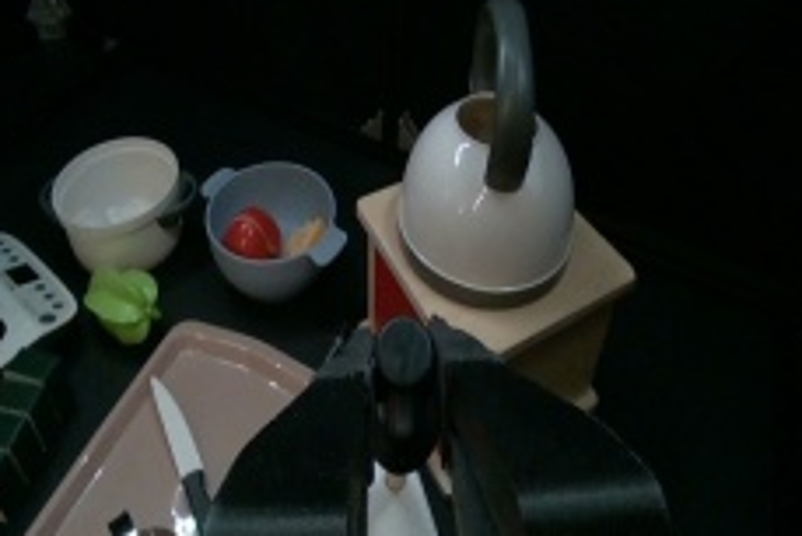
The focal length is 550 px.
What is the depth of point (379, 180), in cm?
64.0
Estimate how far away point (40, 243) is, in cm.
56.9
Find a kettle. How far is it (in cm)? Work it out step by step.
Location: (485, 215)
Edge pixels: (403, 179), (555, 135)
Span in pixels = √((555 - 403)² + (179 - 135)²) = 158 px
Actual span ≈ 10.2 cm
Depth = focal length · actual span / span in pixels = 550 · 10.2 / 158 = 35.5 cm
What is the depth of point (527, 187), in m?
0.338
